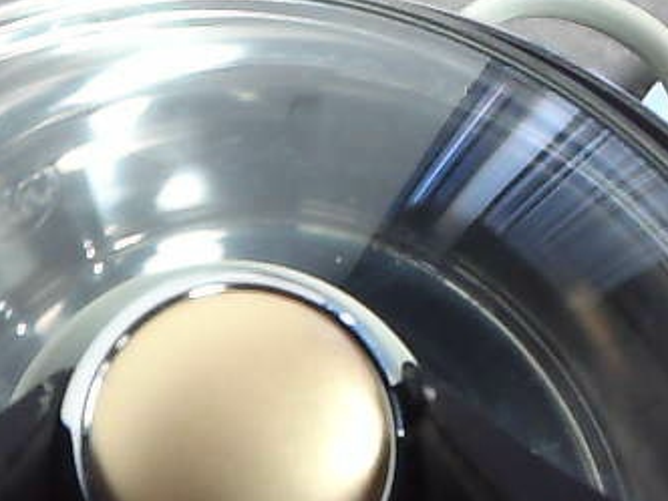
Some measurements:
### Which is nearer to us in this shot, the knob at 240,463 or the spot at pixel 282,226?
knob at 240,463

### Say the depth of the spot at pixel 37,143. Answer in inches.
7

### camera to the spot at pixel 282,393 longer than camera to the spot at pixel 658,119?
no

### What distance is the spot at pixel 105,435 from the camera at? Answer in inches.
4

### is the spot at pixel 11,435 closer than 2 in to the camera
no

